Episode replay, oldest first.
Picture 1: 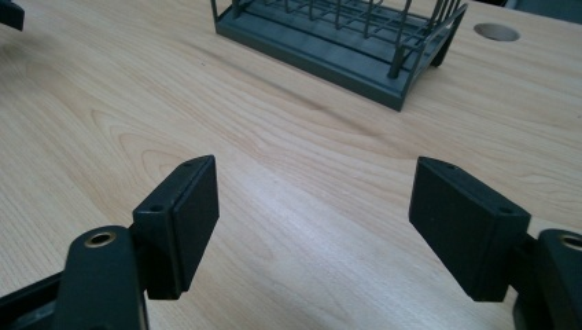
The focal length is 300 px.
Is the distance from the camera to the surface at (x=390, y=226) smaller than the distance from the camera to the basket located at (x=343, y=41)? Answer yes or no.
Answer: yes
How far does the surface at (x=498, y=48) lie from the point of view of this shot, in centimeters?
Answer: 32.3 cm
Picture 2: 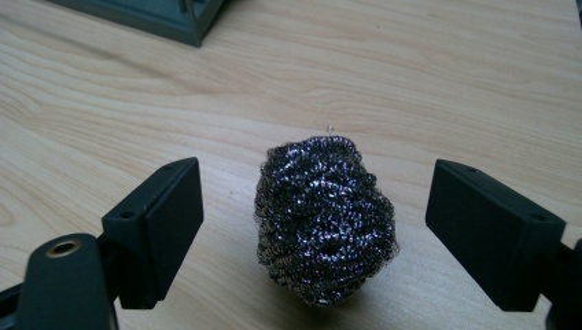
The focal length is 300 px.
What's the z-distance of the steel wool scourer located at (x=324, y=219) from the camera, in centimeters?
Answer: 9.8 cm
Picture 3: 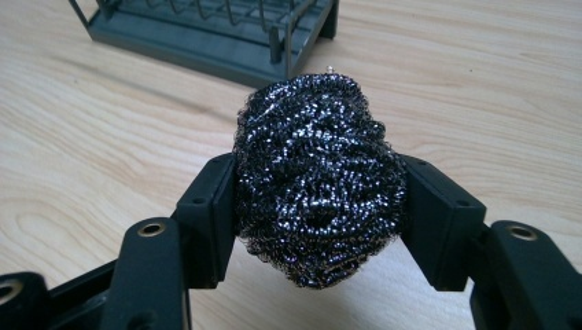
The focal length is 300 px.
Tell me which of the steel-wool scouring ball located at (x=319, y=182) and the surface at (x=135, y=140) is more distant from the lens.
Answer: the surface at (x=135, y=140)
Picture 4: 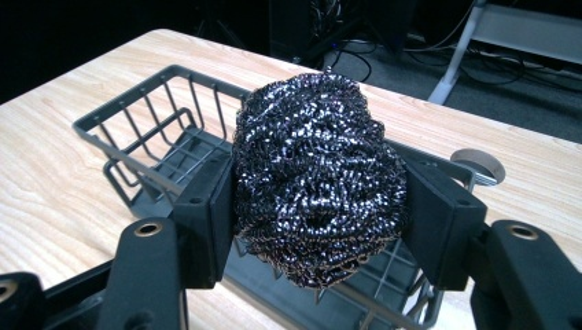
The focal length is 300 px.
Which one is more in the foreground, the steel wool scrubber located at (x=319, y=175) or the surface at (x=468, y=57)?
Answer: the steel wool scrubber located at (x=319, y=175)
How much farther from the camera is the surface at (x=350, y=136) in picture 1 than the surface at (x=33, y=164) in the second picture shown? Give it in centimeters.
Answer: 5.8 cm
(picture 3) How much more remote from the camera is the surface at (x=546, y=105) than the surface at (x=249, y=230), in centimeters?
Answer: 12.8 cm
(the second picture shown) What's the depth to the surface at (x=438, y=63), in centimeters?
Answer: 22.3 cm
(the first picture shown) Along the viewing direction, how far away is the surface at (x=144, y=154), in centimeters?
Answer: 21.2 cm
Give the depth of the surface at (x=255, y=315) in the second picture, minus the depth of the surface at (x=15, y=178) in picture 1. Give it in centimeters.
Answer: -7.1 cm
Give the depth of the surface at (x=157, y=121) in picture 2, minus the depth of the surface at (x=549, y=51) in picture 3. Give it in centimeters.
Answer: -6.0 cm
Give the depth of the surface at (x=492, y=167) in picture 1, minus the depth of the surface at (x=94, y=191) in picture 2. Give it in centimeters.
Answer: 4.9 cm
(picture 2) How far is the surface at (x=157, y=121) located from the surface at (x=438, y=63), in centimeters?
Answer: 20.5 cm
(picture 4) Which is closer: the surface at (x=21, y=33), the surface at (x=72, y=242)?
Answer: the surface at (x=72, y=242)
